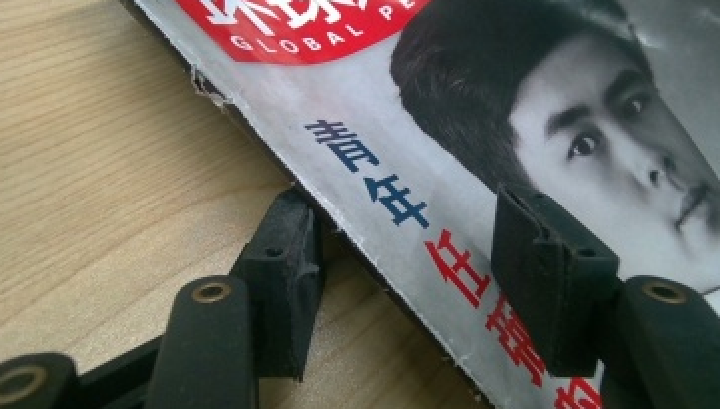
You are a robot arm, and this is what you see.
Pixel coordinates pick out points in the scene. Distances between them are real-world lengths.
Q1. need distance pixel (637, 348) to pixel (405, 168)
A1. 6.1 centimeters

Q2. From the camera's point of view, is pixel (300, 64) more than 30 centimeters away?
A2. no

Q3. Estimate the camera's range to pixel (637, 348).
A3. 6.1 centimeters

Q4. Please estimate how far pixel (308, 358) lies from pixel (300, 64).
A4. 7.4 centimeters

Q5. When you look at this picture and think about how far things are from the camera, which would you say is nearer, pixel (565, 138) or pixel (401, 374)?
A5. pixel (401, 374)

